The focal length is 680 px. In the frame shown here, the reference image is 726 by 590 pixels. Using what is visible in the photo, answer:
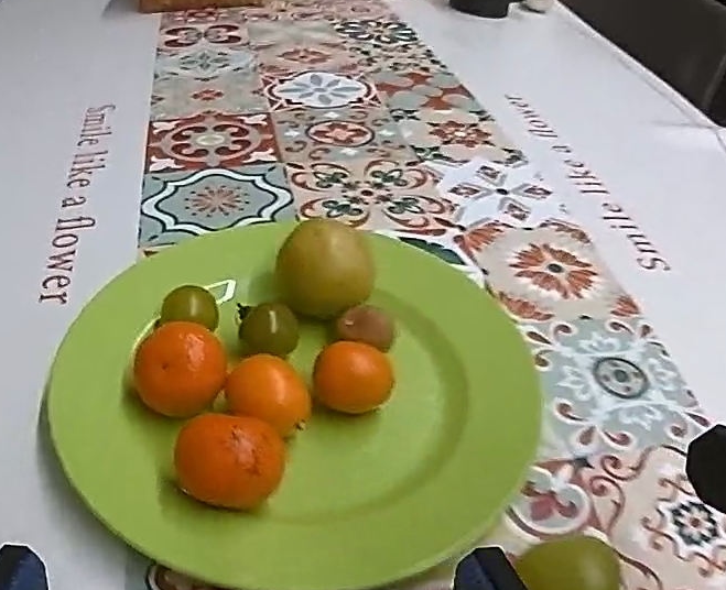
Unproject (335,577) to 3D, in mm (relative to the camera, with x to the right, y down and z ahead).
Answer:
(-8, 96, 217)

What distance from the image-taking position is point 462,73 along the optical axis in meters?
0.66

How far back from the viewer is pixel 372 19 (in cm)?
78.6

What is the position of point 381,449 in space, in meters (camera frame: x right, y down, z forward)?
(0.009, 0.065, 0.281)

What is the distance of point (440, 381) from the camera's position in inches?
12.36

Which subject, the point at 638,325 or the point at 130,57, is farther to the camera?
the point at 130,57

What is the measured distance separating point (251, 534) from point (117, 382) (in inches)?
3.89

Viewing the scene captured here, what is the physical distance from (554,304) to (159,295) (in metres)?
0.22

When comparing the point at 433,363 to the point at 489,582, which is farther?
the point at 433,363

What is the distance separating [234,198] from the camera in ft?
1.42

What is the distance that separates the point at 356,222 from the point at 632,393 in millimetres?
194

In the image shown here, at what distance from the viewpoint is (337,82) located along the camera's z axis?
1.983ft

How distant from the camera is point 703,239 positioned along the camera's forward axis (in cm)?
46.4

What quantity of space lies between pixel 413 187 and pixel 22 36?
0.57m

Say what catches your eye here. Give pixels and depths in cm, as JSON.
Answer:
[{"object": "brownish small fruit", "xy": [366, 326], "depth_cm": 30.8}, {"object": "green plate", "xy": [401, 501], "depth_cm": 25.6}, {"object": "large green pear-like fruit", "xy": [324, 266], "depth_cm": 31.5}, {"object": "loose green fruit", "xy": [573, 581], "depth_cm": 19.7}]

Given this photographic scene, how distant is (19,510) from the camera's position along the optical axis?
242 mm

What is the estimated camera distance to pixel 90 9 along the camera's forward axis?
2.646 feet

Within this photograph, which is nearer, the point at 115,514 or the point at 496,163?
the point at 115,514
